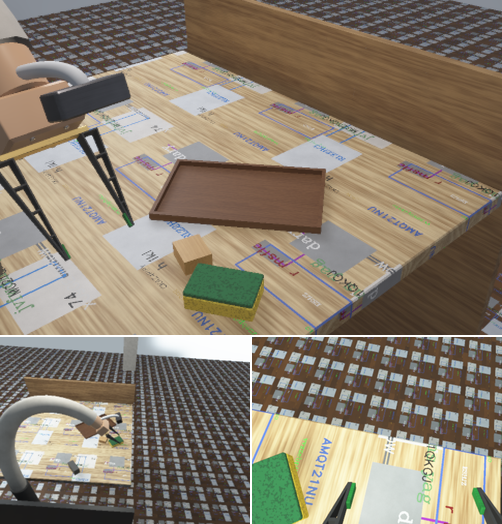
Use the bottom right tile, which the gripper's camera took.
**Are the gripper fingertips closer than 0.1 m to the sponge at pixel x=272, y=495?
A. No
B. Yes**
A.

